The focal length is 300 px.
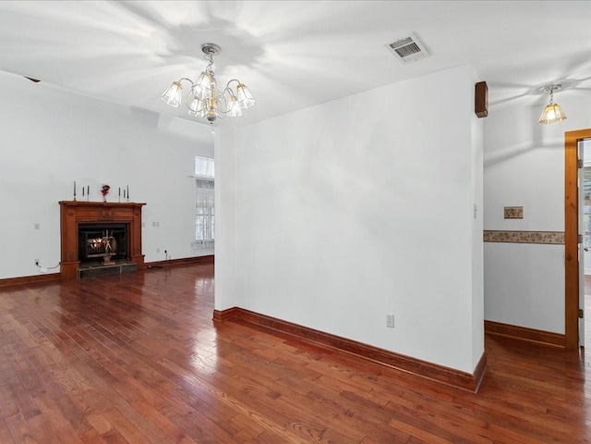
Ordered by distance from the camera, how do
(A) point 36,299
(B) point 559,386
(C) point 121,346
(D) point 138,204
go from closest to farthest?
(B) point 559,386, (C) point 121,346, (A) point 36,299, (D) point 138,204

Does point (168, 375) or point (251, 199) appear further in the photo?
point (251, 199)

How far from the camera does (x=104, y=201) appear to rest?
23.2 ft

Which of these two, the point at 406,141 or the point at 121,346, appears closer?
the point at 406,141

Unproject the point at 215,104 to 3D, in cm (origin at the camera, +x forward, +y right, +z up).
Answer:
(212, -56, 82)

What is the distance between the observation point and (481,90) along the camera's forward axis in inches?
94.0

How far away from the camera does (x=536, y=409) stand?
6.79 feet

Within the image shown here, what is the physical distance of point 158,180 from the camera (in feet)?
26.5

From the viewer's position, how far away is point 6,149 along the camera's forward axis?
5711 mm

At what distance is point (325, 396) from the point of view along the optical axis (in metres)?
2.22

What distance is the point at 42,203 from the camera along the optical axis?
20.2 ft

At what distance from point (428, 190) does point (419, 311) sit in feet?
3.28

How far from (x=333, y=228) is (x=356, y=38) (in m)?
1.64

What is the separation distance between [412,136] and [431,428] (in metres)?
2.10

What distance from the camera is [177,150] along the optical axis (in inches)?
334

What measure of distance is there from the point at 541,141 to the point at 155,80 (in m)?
3.86

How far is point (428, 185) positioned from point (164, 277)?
5.87m

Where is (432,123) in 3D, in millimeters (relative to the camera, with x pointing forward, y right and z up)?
(2439, 1103, 791)

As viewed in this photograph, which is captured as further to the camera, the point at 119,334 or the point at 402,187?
the point at 119,334

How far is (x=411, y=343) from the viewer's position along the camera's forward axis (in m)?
2.56

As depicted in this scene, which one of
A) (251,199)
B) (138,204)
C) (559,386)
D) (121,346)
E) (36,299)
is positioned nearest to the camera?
(559,386)

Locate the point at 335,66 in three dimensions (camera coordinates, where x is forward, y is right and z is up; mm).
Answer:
(2336, 309, 1198)

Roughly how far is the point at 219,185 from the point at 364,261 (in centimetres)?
207
